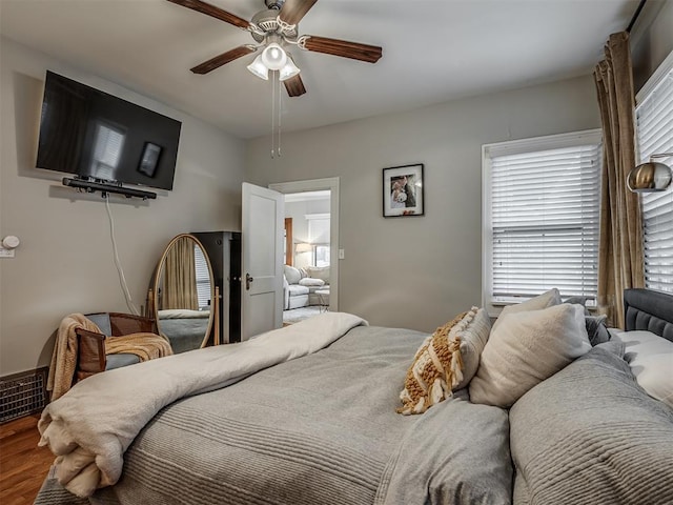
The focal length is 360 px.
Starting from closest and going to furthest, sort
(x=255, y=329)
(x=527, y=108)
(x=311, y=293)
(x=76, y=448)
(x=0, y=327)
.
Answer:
(x=76, y=448) → (x=0, y=327) → (x=527, y=108) → (x=255, y=329) → (x=311, y=293)

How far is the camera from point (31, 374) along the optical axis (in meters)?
2.67

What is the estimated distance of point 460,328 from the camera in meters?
1.48

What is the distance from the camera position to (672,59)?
1.83 meters

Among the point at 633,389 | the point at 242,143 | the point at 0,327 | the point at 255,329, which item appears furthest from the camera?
the point at 242,143

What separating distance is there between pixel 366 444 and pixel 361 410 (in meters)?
0.21

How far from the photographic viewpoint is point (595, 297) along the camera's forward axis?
118 inches

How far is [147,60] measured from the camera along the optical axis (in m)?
2.85

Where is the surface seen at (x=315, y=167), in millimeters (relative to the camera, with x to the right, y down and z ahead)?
(-240, -989, 4238)

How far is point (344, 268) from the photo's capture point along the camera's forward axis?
4066mm

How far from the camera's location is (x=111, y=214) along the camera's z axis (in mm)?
3232

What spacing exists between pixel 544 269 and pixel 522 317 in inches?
89.4

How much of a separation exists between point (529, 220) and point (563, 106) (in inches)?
39.5

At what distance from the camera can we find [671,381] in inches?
38.0

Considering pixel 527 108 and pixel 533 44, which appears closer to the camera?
pixel 533 44

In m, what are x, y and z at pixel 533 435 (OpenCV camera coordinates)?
(0.48, 0.44, 0.88)

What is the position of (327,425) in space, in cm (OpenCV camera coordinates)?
(-3, 53, 111)

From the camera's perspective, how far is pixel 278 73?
9.89 ft

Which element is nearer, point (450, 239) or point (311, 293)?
point (450, 239)

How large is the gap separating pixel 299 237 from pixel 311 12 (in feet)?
24.0

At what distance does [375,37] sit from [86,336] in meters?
2.84

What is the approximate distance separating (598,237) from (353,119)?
2584 millimetres
